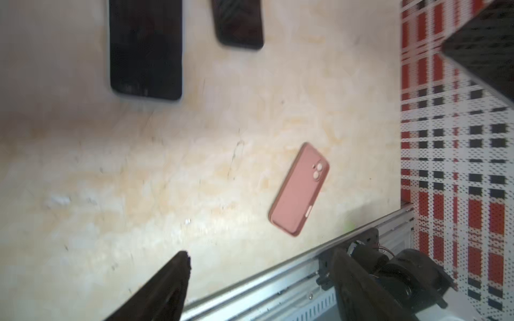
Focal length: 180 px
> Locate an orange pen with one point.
No orange pen in view, so I can't say.
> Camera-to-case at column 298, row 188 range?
It's roughly 12.9 in from the lens.
